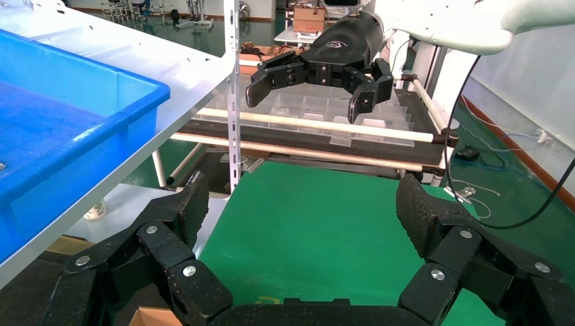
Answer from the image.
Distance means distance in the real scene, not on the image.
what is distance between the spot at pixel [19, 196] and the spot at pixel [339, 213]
~58 centimeters
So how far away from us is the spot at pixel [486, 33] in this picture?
~49 centimeters
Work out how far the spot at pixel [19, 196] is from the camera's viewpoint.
~20 centimeters
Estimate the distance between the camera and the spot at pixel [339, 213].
~69 centimeters
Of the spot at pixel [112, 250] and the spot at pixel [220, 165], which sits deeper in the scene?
the spot at pixel [220, 165]
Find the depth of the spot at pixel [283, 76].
~32 centimeters
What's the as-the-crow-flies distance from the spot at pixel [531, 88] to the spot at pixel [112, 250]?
~309 centimeters
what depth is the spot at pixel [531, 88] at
~235 centimeters
